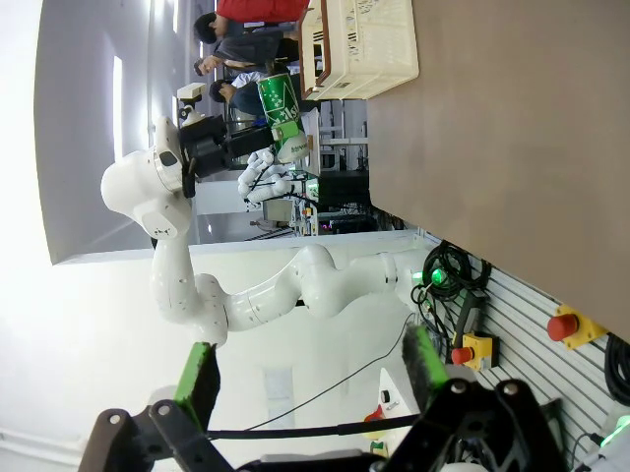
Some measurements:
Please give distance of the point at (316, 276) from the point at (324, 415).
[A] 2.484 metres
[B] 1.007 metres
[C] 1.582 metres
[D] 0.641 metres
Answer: D
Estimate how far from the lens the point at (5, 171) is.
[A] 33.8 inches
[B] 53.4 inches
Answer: B
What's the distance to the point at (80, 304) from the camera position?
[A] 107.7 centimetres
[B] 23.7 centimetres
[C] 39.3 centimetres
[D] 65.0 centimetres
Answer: A
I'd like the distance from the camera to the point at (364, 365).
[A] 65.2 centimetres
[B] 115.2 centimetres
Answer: B
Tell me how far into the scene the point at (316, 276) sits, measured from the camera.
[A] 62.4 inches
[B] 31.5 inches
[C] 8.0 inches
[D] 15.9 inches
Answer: B
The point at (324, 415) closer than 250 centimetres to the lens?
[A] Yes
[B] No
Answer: A
